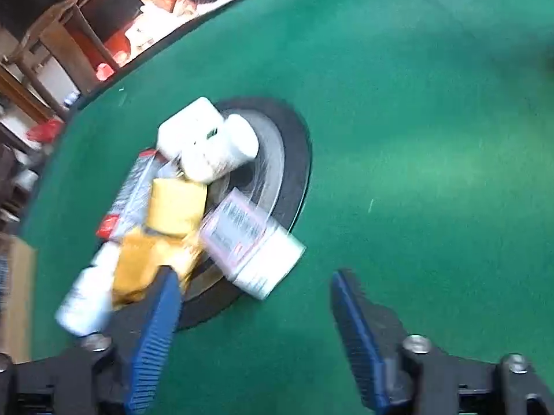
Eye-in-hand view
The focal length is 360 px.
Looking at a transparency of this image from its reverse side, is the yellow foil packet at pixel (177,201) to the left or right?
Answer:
right
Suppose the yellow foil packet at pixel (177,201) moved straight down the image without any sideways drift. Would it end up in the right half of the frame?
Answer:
no
